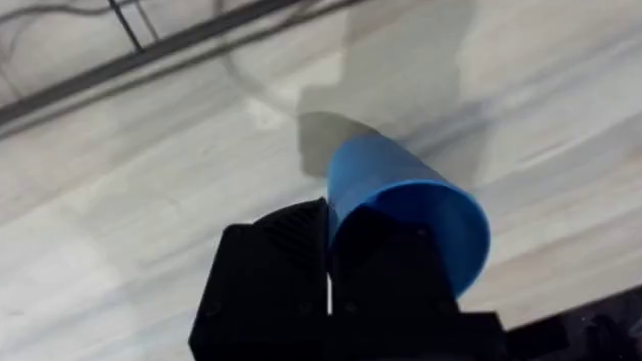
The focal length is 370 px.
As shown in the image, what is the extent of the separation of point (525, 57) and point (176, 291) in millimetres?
337

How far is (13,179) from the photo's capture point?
0.937 ft

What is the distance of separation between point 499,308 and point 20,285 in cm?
43.3

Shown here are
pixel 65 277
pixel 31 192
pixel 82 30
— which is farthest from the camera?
pixel 65 277

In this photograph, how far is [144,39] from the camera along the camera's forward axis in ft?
0.79

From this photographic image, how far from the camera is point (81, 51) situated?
244 millimetres

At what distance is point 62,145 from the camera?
0.27 m

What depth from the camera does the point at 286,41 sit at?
0.24m

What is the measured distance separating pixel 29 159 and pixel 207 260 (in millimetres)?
152

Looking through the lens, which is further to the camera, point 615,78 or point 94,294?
point 94,294

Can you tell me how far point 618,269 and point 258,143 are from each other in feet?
1.11

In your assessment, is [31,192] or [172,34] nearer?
[172,34]

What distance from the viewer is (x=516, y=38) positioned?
246 mm

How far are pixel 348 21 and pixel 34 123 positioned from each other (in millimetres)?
231

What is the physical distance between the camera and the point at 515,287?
1.123 ft

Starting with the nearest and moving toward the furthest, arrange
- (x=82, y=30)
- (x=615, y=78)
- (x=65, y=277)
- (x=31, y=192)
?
(x=82, y=30) → (x=615, y=78) → (x=31, y=192) → (x=65, y=277)

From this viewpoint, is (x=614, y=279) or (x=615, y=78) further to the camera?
(x=614, y=279)

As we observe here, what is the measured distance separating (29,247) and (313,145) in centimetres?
25.4

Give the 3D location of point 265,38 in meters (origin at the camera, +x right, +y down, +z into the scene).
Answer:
(-0.036, -0.093, 0.244)

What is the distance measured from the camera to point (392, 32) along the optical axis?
0.798 ft

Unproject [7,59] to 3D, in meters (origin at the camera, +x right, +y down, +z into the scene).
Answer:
(-0.205, -0.079, 0.245)

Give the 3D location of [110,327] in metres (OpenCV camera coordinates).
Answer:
(-0.198, 0.139, 0.355)

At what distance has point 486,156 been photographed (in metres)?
0.28
